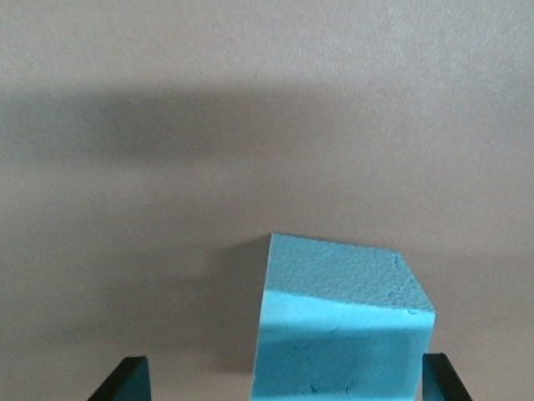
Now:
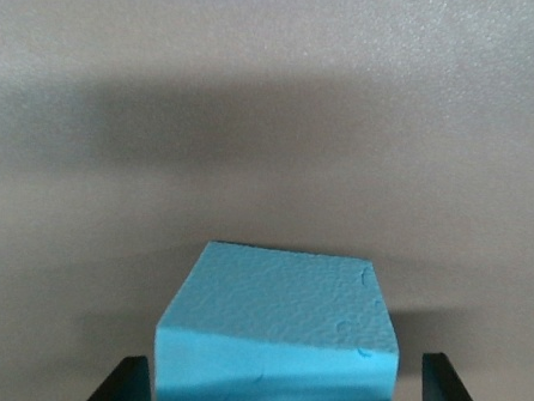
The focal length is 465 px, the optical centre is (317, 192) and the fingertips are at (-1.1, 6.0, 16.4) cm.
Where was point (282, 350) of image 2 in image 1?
[354, 308]
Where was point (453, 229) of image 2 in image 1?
[464, 223]
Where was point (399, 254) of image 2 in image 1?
[420, 244]
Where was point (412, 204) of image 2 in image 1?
[429, 201]
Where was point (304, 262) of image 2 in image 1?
[349, 251]
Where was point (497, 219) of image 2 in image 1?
[501, 215]
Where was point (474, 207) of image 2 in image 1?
[481, 204]
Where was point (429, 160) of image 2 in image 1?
[442, 164]
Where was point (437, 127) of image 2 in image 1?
[444, 132]
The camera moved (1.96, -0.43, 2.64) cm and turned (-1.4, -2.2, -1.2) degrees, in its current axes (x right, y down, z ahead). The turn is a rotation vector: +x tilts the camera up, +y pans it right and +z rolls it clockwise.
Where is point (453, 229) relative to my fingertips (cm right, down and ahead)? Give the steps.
Match in image 1: (464, 223)
Lens distortion: small
Corrected for the turn = (464, 223) rotated by (1.4, 2.2, 1.2) degrees = (483, 215)
Shift in x = 483 − 453 = 30 px
Pixels from centre = 483 − 317 = 166 px
Depth = (focal length × move right − pixels from centre × move ahead) / shift = (465 × 1.96 − 166 × 2.64) / 30 = (911.4 − 438.24) / 30 = 473.16 / 30 = 15.8 cm
Right of the camera = (x − centre x) × depth / focal length = (453 − 317) × 15.8 / 465 = 4.6 cm
Down from the camera = (y − centre y) × depth / focal length = (229 − 192) × 15.8 / 465 = 1.3 cm
Offset = (right, down, depth) − fingertips = (4.6, 1.3, 15.8) − (-1.1, 6.0, 16.4) = (5.7, -4.7, -0.6) cm
Between the fingers? no
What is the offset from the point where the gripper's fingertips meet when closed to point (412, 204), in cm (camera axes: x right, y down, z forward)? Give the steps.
Match in image 1: (429, 201)
Lens distortion: small
Corrected for the turn = (429, 201) rotated by (1.4, 2.2, 1.2) degrees = (448, 192)
Shift in x = 448 − 412 = 36 px
Pixels from centre = 448 − 317 = 131 px
Depth = (focal length × move right − pixels from centre × move ahead) / shift = (465 × 1.96 − 131 × 2.64) / 36 = (911.4 − 345.84) / 36 = 565.56 / 36 = 15.7 cm
Right of the camera = (x − centre x) × depth / focal length = (412 − 317) × 15.7 / 465 = 3.2 cm
Down from the camera = (y − centre y) × depth / focal length = (204 − 192) × 15.7 / 465 = 0.4 cm
Offset = (right, down, depth) − fingertips = (3.2, 0.4, 15.7) − (-1.1, 6.0, 16.4) = (4.3, -5.6, -0.7) cm
Between the fingers? no
